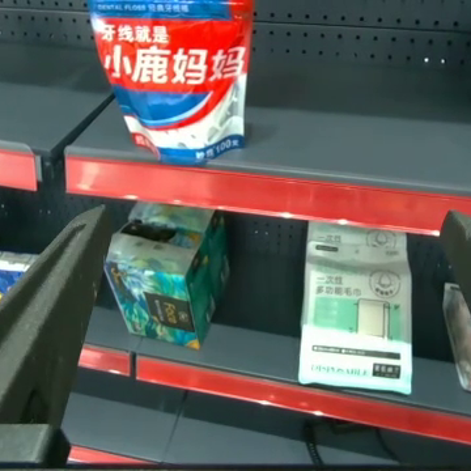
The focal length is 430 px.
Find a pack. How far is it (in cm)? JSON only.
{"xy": [173, 43], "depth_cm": 38.2}
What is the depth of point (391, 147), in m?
0.459
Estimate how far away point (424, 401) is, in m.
0.670
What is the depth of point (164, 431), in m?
1.098
